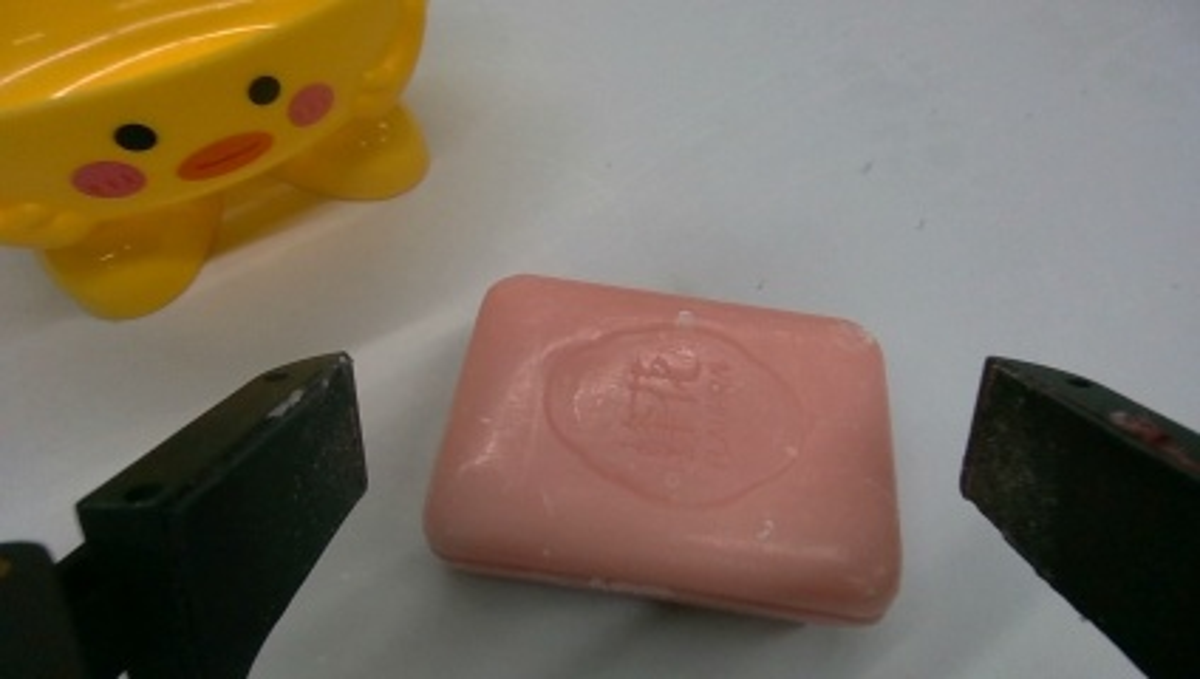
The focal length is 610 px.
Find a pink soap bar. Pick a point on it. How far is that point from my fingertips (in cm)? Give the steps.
Where the fingertips would meet: pixel (655, 375), depth: about 11.2 cm
Pink soap bar: pixel (663, 468), depth: about 9.6 cm
Forward = object depth - fingertip depth = 9.6 - 11.2 = -1.6 cm
Right of the fingertips: about 0.0 cm
Down from the fingertips: about 1.4 cm
Total distance = sqrt(forward^2 + right^2 + down^2) = sqrt((-1.6)^2 + 0.0^2 + 1.4^2) = 2.1 cm
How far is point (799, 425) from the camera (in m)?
0.100
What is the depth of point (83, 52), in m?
0.090
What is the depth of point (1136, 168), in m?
0.180
